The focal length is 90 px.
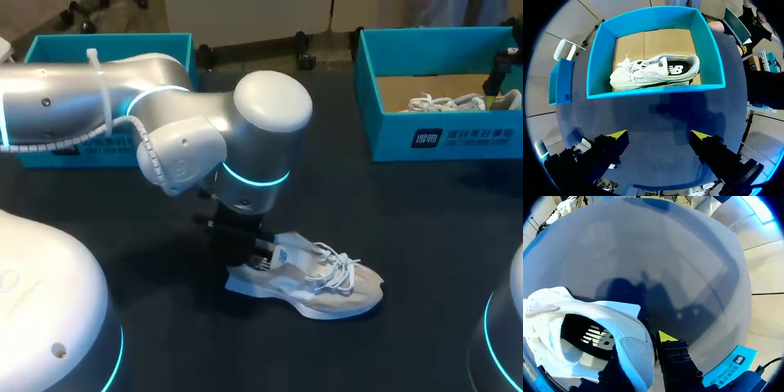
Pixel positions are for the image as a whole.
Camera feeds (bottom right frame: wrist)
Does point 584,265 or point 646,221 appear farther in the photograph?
point 646,221

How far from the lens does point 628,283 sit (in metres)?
0.16

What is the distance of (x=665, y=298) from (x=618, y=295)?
85 millimetres

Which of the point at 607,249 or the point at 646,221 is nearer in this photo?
the point at 607,249

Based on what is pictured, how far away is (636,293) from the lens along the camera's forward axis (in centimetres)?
16.0

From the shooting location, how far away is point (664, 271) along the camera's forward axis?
17.6 cm

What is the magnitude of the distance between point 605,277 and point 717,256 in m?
0.31

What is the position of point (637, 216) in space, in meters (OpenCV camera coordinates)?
(-0.037, -0.189, 0.167)

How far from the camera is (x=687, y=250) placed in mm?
195

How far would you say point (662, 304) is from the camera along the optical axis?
17.1cm

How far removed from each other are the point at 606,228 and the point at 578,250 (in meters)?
0.08

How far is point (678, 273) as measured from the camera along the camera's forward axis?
0.602 feet

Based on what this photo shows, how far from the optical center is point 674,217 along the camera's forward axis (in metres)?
0.20

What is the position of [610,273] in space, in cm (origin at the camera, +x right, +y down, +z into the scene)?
(-7.5, -3.6, 15.0)

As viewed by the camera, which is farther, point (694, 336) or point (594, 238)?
point (694, 336)

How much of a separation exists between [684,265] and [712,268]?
0.10 metres

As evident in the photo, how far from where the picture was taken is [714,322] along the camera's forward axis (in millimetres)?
210
